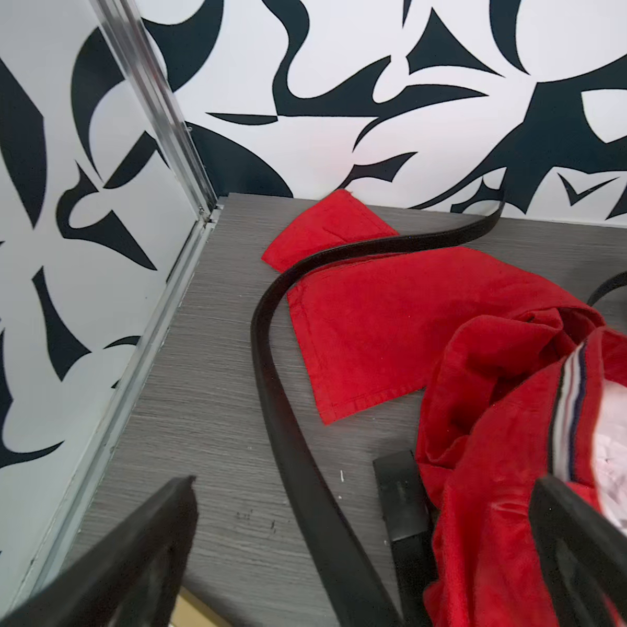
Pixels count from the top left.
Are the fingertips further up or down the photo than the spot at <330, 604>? up
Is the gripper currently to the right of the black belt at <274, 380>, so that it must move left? yes
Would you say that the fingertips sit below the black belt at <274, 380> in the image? yes
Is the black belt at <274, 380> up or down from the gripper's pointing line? down
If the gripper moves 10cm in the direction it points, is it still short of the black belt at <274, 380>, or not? yes
